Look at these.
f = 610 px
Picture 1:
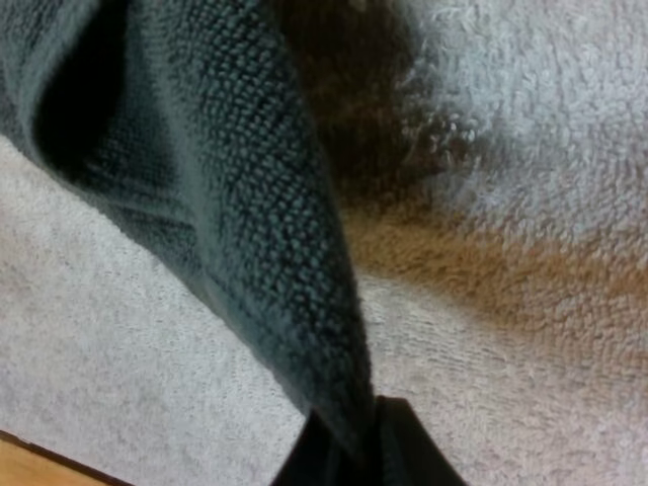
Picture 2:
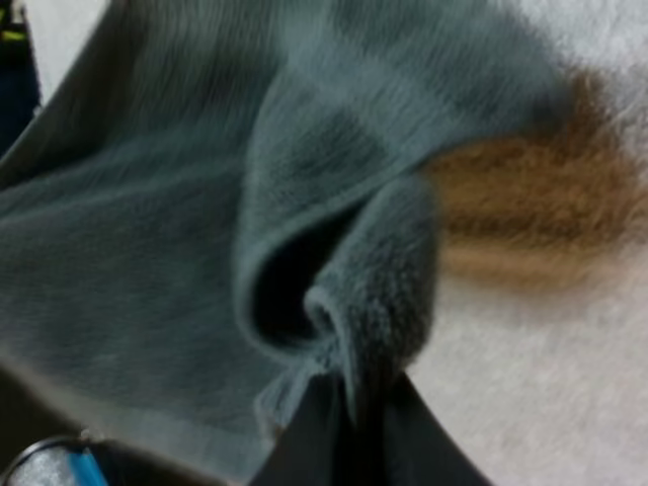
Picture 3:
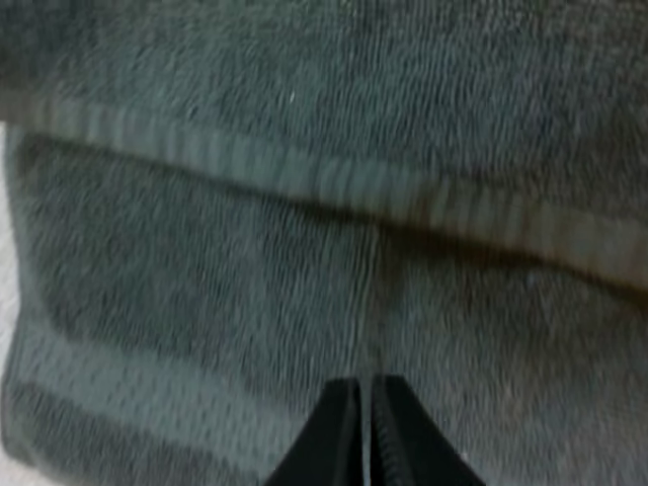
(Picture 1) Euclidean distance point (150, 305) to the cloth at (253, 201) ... 12.9 centimetres
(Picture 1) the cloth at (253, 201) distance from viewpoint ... 12.3 centimetres
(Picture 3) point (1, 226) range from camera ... 23.8 centimetres
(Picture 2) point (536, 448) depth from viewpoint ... 27.6 centimetres
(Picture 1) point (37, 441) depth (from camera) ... 31.3 centimetres
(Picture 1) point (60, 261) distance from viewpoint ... 25.0 centimetres
